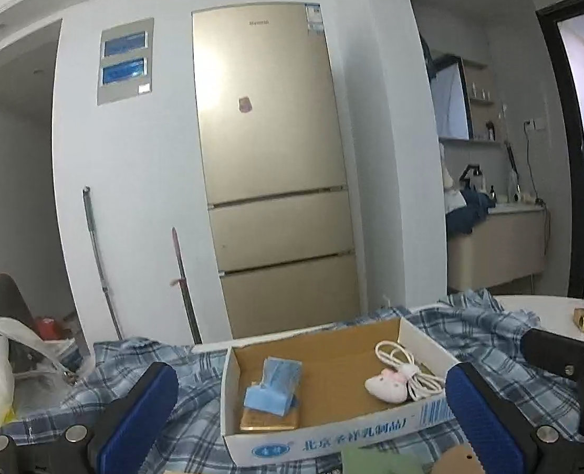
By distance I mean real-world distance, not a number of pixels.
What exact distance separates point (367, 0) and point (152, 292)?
184.4cm

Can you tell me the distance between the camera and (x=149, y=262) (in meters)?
1.582

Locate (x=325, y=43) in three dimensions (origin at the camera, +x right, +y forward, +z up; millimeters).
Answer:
(119, 1124, 783)

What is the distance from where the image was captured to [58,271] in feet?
9.834

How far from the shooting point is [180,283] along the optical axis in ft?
4.236

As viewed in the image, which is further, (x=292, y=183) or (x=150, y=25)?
(x=150, y=25)

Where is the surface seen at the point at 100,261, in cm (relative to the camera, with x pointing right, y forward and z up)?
(-104.0, 152.9, -10.4)

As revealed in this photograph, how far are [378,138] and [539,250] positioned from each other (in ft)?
3.788

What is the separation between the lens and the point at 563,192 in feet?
4.823

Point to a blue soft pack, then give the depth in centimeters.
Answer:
(272, 383), 28.3 centimeters

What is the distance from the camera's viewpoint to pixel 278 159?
3.760 ft

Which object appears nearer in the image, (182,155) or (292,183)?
(292,183)

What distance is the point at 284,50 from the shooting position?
1102mm

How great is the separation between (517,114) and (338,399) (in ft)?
7.624

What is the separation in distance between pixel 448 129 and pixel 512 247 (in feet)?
2.836

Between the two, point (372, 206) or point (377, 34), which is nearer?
point (377, 34)

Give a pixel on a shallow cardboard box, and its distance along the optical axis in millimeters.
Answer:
[333, 433], 227 millimeters

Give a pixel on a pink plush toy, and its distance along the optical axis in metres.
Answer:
[386, 383], 0.296 metres

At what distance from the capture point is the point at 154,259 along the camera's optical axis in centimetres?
158.6

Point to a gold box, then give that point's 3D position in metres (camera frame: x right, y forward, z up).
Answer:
[268,420], at (-0.024, 0.264, -0.169)

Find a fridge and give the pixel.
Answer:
(275, 168)

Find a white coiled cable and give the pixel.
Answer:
[410, 370]

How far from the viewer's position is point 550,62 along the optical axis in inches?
52.45
